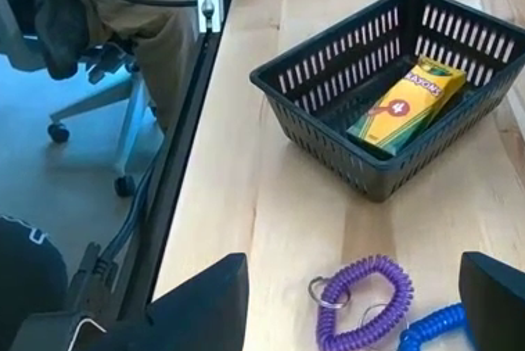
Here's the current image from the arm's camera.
### Does the yellow Crayola packet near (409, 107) show up to the right of the hand in the frame?
A: No B: Yes
B

### Seen from the wrist camera, is moving the black basket near (322, 82) toward the yellow Crayola packet a move to the right or to the left?
A: left B: right
B

### would the gripper's fingertips end up short of the yellow Crayola packet after going 330 mm forward?
A: Yes B: No
B

